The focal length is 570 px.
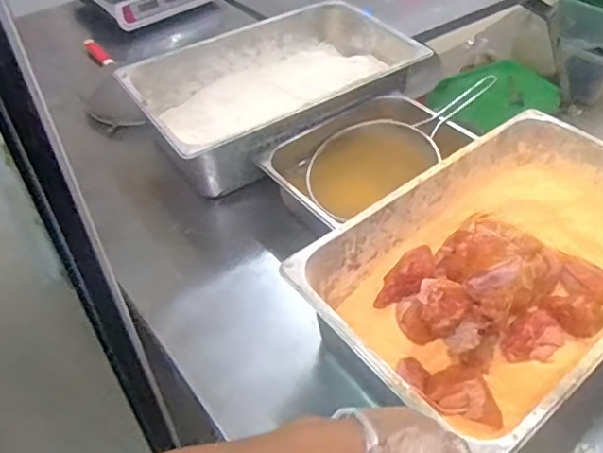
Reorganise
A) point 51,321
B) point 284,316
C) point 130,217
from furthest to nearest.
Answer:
point 130,217 → point 284,316 → point 51,321

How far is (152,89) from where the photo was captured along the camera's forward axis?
3.870 feet

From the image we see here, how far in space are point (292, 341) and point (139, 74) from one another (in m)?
0.64

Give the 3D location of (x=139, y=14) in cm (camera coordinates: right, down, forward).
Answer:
(-41.3, -54.2, 143.1)

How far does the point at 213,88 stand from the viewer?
1.25 meters

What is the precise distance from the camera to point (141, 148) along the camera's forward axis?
50.79 inches

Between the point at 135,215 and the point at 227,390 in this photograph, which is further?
the point at 135,215

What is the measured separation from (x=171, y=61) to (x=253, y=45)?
185 mm

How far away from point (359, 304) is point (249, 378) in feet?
0.59

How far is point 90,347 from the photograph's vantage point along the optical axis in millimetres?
793

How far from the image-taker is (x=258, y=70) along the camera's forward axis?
1278mm

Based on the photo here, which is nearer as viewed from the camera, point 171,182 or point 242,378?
point 242,378

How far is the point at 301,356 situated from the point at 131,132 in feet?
2.23

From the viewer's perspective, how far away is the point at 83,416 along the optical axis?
81.8cm

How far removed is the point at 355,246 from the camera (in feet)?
2.58

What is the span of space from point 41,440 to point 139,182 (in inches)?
25.79

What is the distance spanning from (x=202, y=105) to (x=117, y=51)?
0.46m

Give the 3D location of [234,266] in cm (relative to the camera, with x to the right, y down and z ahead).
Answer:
(-10.0, 5.6, 89.7)

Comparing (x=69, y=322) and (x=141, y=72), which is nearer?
(x=69, y=322)

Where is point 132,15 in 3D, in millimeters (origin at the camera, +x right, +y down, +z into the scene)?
(-421, -529, 1405)

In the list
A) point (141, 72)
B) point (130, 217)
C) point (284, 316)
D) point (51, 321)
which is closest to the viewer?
point (51, 321)

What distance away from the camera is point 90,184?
50.19 inches

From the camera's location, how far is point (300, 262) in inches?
28.17
